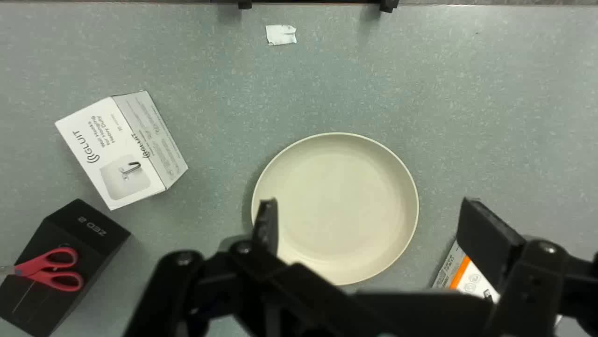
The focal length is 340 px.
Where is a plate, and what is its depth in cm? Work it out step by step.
Location: (346, 196)
Endpoints: (263, 169), (411, 239)
Span in the image = sqrt((411 - 263)**2 + (239 - 169)**2) = 164 px
True span ~ 25.7 cm
Distance = focal length * true span / span in the image = 340 * 25.7 / 164 = 53.3 cm
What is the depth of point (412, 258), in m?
0.580
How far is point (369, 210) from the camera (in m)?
0.550
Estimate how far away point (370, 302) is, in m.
0.092
